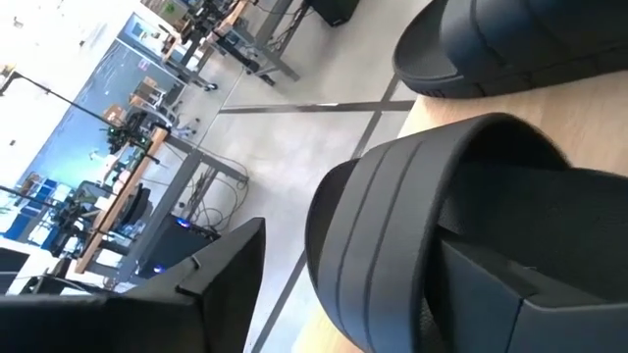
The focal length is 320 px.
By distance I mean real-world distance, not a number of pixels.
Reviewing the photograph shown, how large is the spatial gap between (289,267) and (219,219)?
106.7cm

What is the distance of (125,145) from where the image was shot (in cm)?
222.6

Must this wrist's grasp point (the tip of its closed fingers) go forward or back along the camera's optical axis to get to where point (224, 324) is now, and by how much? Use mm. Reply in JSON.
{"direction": "back", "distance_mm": 41}

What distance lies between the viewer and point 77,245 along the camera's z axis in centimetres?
219.8

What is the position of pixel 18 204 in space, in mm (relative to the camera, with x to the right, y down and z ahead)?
(-3138, 267, 3311)

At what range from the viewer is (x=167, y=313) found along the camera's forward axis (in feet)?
0.151

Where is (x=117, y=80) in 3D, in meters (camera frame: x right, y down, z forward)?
(-2.296, -1.134, 3.634)

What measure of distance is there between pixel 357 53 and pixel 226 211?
1.604m

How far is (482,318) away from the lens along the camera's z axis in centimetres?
7.0

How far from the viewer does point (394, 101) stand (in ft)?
5.858

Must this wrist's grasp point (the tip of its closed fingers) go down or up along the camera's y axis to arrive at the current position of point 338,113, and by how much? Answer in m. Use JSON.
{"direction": "up", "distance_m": 0.460}

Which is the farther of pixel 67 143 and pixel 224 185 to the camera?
pixel 67 143

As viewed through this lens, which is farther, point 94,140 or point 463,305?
point 94,140

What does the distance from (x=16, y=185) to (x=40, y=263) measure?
5.926 ft

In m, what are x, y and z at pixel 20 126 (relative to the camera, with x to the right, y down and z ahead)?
(-3.103, -0.557, 3.297)

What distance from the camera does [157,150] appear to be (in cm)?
226.0

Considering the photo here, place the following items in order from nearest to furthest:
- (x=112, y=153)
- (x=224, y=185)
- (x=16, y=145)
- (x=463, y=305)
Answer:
(x=463, y=305) → (x=112, y=153) → (x=224, y=185) → (x=16, y=145)

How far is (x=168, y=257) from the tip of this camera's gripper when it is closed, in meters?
2.341

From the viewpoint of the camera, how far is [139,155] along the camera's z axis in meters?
2.221

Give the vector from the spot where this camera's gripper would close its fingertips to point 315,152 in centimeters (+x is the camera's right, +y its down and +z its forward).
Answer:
(-1.6, -19.5, 199.5)

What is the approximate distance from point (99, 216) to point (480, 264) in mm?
2655

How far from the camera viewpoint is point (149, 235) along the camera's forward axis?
215.8 cm

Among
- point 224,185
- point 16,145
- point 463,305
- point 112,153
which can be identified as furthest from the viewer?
point 16,145

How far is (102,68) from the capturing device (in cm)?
356.1

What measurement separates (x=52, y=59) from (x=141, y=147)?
2309 mm

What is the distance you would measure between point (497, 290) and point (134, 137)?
2.638 metres

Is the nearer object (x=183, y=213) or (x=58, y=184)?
(x=183, y=213)
